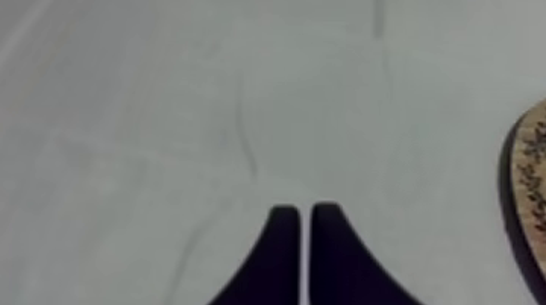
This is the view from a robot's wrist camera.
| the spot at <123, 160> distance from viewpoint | 13.9 in |
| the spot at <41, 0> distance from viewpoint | 17.1 in |
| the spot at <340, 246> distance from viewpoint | 4.2 in |
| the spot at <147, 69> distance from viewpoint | 16.0 in |
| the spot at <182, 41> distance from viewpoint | 17.0 in |
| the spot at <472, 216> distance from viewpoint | 14.6 in |
